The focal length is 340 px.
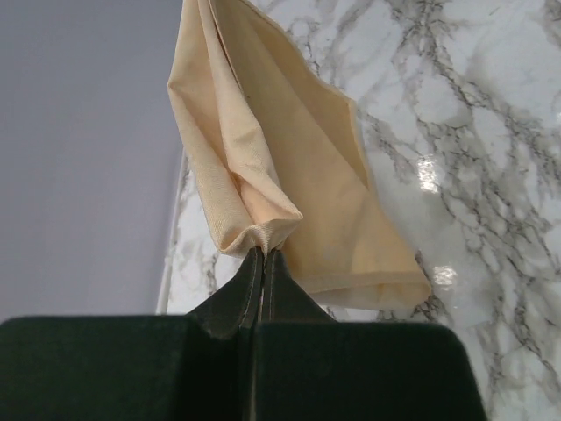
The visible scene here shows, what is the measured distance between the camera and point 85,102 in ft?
1.38

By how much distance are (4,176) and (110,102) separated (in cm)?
17.3

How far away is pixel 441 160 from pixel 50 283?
0.42 m

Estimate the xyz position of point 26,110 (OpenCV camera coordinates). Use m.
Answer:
(-0.268, -0.108, 0.355)

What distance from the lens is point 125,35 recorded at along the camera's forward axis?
0.49 meters

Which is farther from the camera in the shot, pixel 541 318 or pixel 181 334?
pixel 541 318

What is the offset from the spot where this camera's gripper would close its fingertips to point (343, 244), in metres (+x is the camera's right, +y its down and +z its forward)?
(0.044, 0.000, 0.064)

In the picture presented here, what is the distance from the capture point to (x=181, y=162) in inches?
21.76

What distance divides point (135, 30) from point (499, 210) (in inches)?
21.29

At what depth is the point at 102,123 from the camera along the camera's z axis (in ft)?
1.44

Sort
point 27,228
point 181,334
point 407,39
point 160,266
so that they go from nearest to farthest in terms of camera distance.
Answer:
point 181,334 → point 27,228 → point 407,39 → point 160,266

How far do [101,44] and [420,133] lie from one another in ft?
1.39

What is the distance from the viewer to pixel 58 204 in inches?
14.63

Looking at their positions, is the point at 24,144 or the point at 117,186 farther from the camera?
the point at 117,186

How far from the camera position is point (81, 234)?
1.287ft

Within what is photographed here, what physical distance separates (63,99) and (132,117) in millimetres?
101

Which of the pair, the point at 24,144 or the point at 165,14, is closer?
the point at 24,144

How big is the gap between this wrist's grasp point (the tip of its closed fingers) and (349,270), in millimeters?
76

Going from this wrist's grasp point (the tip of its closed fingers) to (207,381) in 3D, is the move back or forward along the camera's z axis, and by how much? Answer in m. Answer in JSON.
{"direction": "back", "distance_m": 0.101}

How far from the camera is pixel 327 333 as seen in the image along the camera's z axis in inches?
1.28

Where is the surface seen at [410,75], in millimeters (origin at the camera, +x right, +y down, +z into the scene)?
(151, -164, 404)

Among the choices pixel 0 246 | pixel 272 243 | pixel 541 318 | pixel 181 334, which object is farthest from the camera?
pixel 0 246

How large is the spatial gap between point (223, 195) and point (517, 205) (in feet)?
0.90

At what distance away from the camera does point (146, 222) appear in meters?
0.48

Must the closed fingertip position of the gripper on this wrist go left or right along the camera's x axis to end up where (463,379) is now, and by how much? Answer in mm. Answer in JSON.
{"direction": "right", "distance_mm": 22}

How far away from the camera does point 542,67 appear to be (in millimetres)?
336

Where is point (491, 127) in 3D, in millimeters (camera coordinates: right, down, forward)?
(208, -87, 339)
